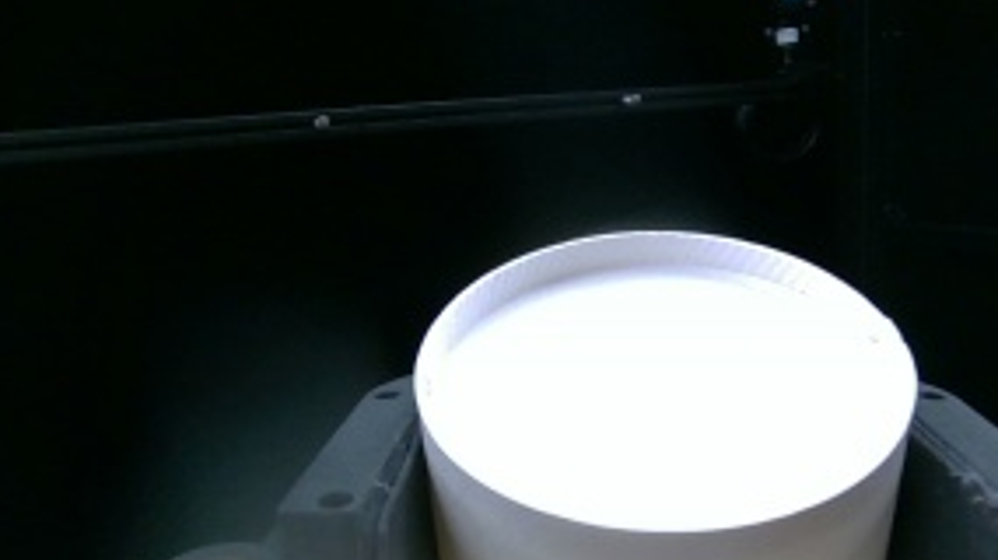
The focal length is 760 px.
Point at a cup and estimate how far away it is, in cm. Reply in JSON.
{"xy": [660, 540], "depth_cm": 6.6}
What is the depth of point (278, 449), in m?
1.183
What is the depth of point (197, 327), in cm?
109.6
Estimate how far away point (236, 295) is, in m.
1.111
